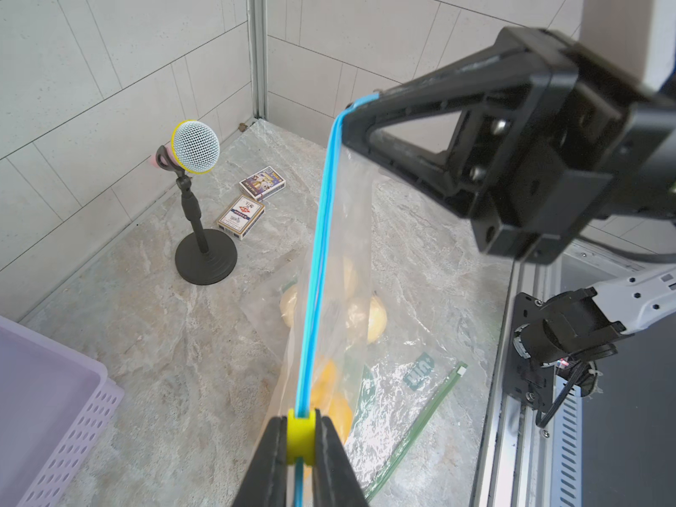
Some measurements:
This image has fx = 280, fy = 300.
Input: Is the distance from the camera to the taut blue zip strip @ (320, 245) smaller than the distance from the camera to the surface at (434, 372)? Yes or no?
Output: yes
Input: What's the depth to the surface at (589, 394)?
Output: 502 millimeters
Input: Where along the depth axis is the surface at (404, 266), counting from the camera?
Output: 590 millimeters
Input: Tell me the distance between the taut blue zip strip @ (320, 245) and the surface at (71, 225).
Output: 557 millimeters
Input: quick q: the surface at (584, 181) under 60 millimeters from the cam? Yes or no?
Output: no
